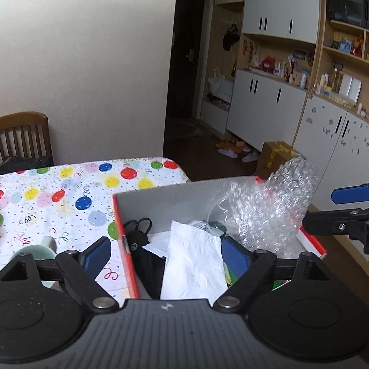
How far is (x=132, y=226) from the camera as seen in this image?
0.361 meters

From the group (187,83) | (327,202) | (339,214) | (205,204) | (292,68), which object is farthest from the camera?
(187,83)

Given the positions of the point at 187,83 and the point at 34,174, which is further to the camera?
the point at 187,83

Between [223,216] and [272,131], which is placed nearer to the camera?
[223,216]

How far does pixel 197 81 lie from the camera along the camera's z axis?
2887 millimetres

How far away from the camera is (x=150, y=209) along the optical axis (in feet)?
1.180

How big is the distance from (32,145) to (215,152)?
1.922 m

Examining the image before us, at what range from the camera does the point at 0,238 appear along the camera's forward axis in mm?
306

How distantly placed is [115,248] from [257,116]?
2168 mm

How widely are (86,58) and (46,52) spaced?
234 mm

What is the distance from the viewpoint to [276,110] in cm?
187.6

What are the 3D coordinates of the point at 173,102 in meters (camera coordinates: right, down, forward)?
(-0.141, -1.210, 2.957)

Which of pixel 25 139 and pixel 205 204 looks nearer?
pixel 205 204

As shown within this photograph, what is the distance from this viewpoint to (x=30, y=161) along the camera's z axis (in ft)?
3.125

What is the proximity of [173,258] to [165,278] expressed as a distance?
3.1 centimetres

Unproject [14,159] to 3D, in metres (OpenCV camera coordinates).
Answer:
(-0.977, -0.155, 0.936)

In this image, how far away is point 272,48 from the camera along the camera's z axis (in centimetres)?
198.8

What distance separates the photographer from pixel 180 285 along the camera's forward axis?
23.3 cm

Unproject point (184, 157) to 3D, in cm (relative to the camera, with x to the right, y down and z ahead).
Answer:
(0.0, -29.0, 224.5)

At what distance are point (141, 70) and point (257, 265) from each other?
1.263 m

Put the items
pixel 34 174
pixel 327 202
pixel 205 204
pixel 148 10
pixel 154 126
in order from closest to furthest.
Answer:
pixel 205 204 < pixel 34 174 < pixel 148 10 < pixel 154 126 < pixel 327 202

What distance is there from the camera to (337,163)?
1406 millimetres

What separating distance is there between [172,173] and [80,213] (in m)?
0.270
